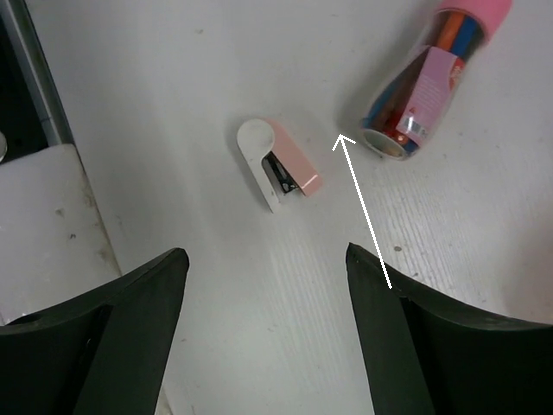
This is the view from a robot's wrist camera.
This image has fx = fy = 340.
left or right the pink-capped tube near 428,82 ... right
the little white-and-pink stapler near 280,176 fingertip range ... 97 mm
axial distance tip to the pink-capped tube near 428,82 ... 111 mm
